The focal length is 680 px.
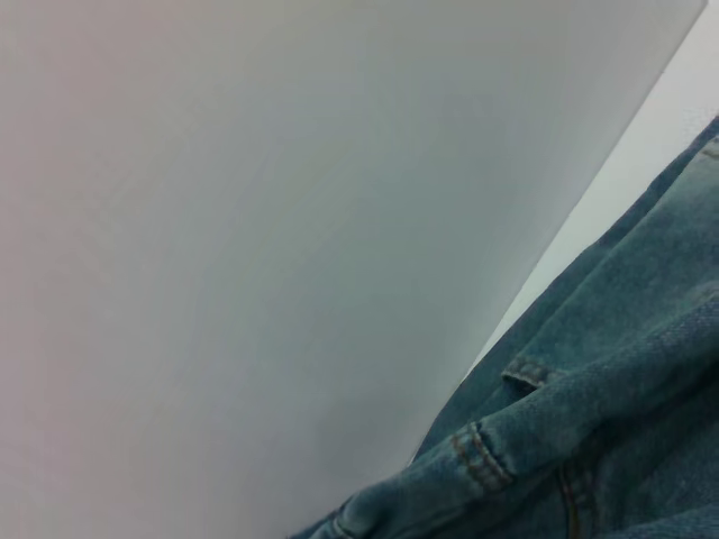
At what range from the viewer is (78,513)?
0.248m

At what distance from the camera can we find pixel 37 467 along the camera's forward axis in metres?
0.237

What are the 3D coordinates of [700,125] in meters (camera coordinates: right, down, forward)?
(0.190, -0.081, 0.379)

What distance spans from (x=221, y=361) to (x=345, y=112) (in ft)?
0.373

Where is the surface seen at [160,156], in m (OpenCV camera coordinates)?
(-0.069, -0.042, 0.244)

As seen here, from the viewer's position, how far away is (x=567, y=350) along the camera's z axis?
27.0cm

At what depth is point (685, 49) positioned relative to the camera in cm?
42.5

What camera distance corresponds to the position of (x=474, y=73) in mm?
323

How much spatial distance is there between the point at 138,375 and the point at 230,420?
44 mm

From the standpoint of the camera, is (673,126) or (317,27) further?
(673,126)

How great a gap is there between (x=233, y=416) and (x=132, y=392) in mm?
44

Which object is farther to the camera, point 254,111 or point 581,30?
point 581,30

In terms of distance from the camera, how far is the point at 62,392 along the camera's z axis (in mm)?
238

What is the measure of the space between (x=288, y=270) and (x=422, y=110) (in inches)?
3.80

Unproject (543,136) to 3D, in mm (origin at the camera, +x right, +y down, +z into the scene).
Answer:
(99, -71, 358)

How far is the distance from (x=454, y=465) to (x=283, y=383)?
0.340ft

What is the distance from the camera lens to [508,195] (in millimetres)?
351

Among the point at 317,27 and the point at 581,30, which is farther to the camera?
the point at 581,30

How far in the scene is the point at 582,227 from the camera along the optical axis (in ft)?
1.242

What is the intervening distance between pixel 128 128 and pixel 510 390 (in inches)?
6.89

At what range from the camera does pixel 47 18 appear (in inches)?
8.59
